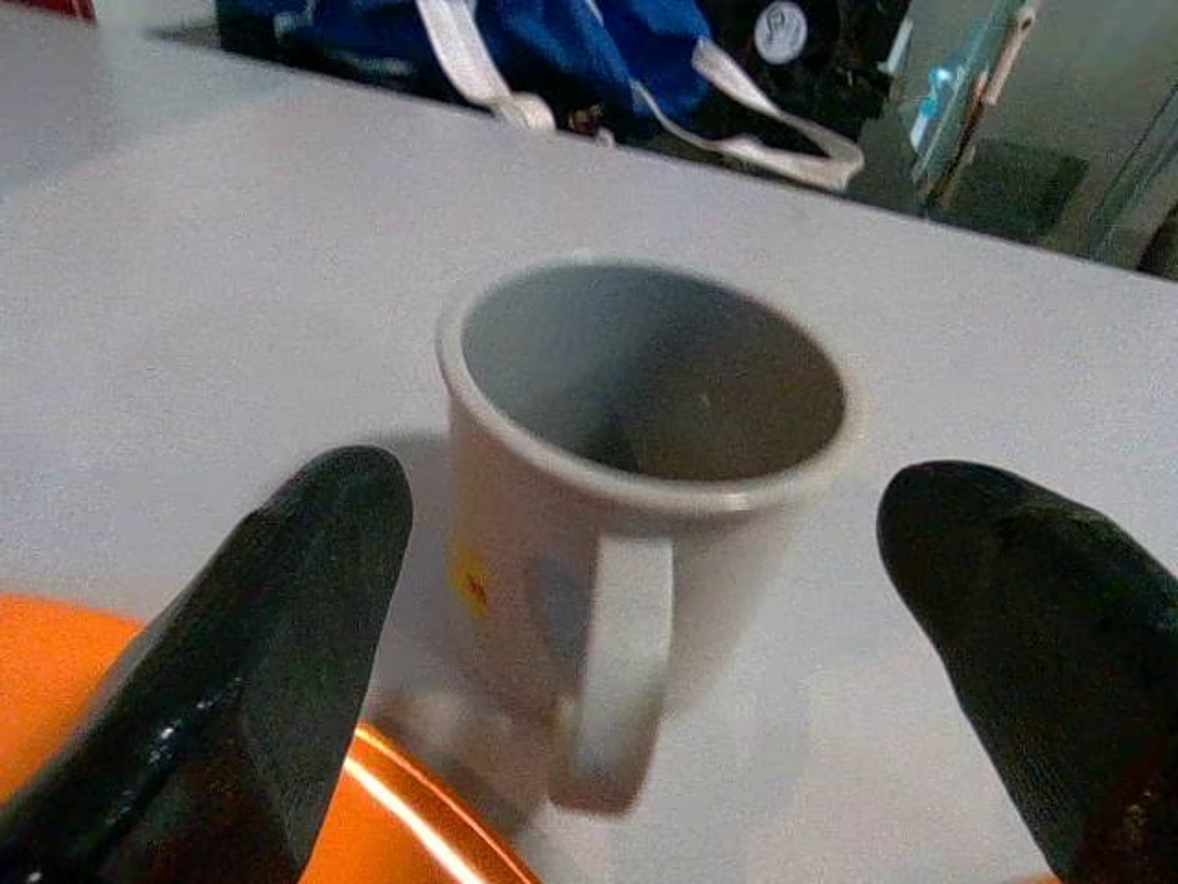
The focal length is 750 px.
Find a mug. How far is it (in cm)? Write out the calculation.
Pixel: (648, 422)
Endpoints: (483, 676), (706, 279)
Size in pixels = sqrt((706 - 483)^2 + (676 - 279)^2) = 455 px
Actual size ≈ 10.4 cm
Distance = focal length * actual size / size in pixels = 750 * 10.4 / 455 = 17.1 cm
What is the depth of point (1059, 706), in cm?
7.1
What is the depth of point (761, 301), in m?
0.168
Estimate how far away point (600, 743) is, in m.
0.107
